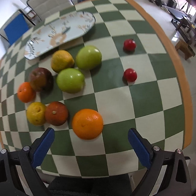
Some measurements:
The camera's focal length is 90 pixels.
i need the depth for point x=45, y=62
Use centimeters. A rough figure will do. I'd say 24 cm.
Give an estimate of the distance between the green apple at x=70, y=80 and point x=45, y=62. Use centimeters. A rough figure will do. I get 15 cm.
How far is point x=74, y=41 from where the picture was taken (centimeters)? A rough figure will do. 24 cm from the camera.
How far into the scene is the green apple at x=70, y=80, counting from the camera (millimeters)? Roughly 178 mm.
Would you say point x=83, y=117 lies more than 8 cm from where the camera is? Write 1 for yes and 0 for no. 1
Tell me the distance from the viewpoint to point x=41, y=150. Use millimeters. It's about 62 mm away.
